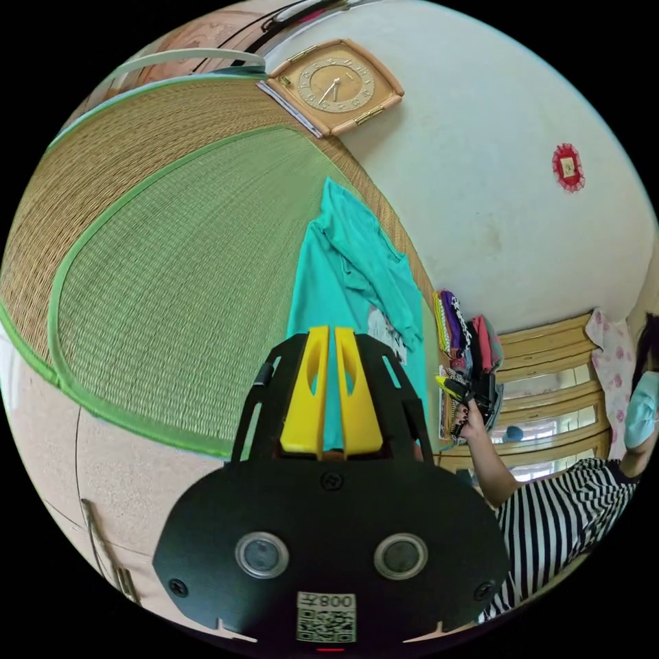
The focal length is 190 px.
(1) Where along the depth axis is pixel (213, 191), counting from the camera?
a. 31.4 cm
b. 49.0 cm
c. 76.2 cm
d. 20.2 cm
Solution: d. 20.2 cm
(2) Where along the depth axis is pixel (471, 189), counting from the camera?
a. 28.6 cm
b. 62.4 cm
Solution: b. 62.4 cm
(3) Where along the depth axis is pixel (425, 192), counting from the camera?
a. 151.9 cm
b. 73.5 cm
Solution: b. 73.5 cm
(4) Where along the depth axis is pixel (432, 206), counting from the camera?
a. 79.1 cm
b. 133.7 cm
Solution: a. 79.1 cm
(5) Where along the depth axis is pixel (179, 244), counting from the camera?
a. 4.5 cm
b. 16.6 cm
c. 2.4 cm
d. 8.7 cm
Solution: b. 16.6 cm
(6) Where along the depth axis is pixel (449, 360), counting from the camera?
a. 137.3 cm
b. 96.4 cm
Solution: a. 137.3 cm
